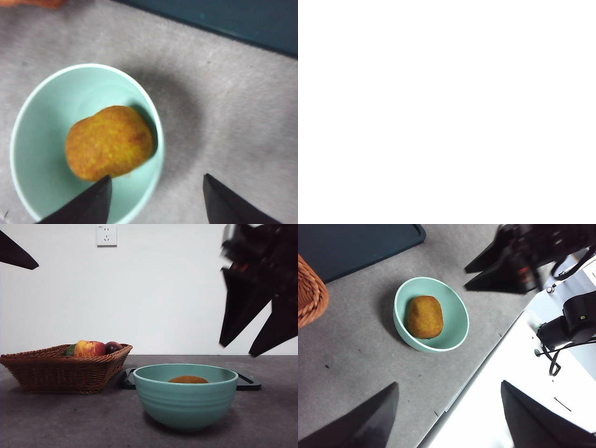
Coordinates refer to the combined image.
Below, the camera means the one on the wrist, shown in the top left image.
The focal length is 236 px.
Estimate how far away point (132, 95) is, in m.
0.19
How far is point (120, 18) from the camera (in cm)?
23.2
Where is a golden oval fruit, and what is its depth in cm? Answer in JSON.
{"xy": [109, 141], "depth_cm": 17.1}
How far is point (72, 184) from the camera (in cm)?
20.6
